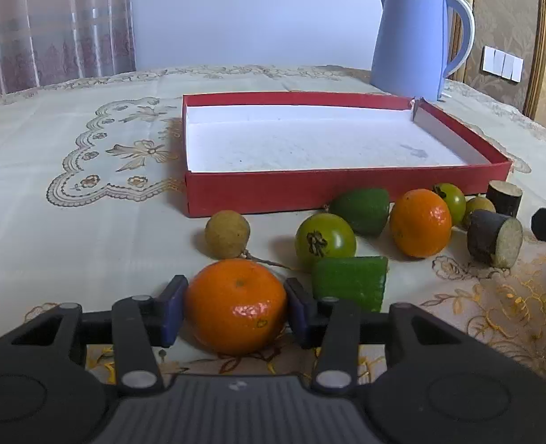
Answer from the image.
| depth reading for the embroidered cloth at (24, 171) | 255 millimeters. |
| the longan at (228, 233) observed depth | 181 millimeters. |
| camera depth of the green tomato at (325, 240) | 170 millimeters. |
| distance between the green tomato at (325, 240) and the empty red box at (336, 189) | 68 millimeters. |
| pixel (239, 10) range from camera | 1051 millimeters. |
| nearest pick (the orange mandarin at (236, 305), the blue kettle at (416, 42)) | The orange mandarin. |
| pixel (303, 366) distance from lens | 131 millimeters. |
| the empty red box at (336, 189) compared to pixel (261, 317), nearer | Pixel (261, 317). |
